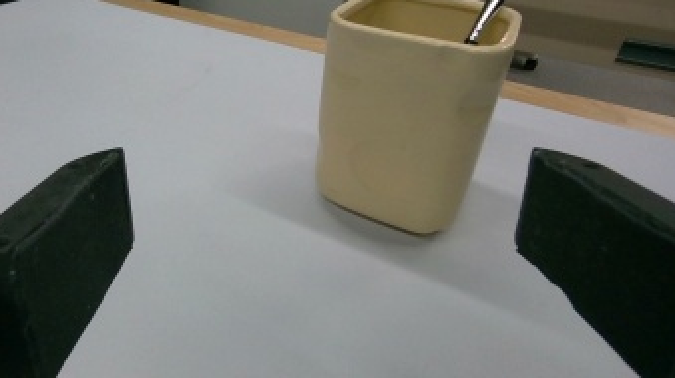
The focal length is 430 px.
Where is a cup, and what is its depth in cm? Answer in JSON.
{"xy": [411, 82], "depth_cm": 18.6}
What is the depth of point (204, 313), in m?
0.189
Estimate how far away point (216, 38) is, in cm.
48.3
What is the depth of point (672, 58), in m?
1.115
